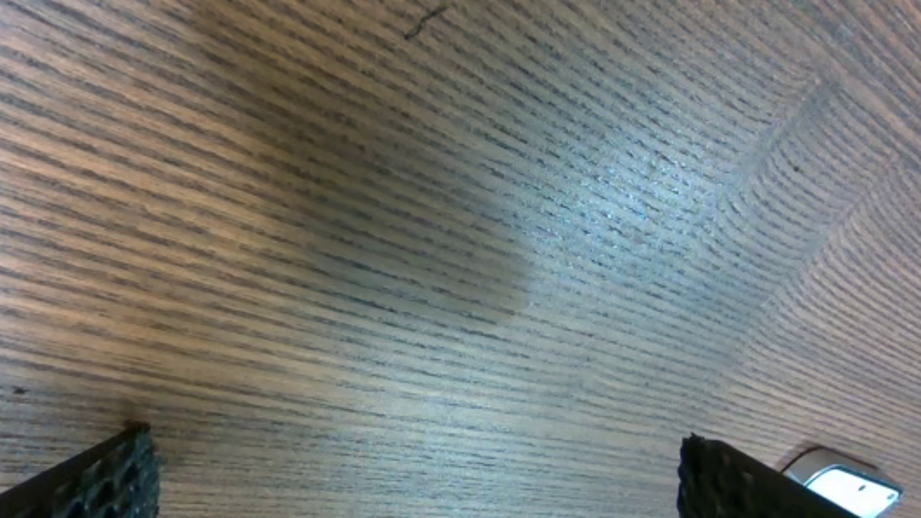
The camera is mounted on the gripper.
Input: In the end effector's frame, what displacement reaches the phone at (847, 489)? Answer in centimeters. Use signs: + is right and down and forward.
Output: (+14.6, +8.2, +6.9)
